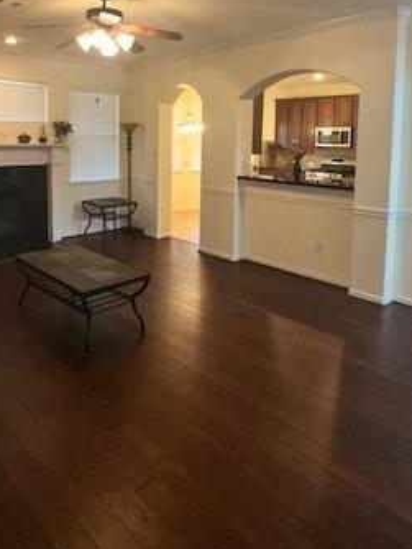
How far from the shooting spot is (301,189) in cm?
485

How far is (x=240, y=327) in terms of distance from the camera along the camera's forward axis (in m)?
3.72

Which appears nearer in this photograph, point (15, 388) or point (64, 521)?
point (64, 521)

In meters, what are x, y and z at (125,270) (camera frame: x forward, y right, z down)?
(3.52, -0.66, -0.07)

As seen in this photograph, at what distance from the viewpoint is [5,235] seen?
5.60 metres

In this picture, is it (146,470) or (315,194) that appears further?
(315,194)

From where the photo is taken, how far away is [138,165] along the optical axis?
260 inches

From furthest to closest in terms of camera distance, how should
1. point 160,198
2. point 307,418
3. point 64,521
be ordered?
point 160,198, point 307,418, point 64,521

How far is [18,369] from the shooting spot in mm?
2984

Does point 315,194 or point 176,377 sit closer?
point 176,377

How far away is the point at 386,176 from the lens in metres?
4.01

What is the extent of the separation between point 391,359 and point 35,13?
13.5 feet

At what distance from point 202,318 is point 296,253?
1.72m

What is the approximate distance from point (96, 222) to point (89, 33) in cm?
409

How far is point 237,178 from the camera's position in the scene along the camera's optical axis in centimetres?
524

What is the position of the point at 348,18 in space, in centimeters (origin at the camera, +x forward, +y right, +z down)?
(372, 135, -239)

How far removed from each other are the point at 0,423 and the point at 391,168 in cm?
362

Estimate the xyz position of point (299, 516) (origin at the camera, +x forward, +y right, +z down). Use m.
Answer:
(2.09, 0.37, 0.94)

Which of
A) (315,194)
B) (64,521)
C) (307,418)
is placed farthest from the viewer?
(315,194)

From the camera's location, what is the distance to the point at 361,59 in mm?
3842

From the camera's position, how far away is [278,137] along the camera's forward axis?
8.22 metres

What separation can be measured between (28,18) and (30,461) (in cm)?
369

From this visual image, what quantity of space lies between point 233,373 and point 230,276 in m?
2.00
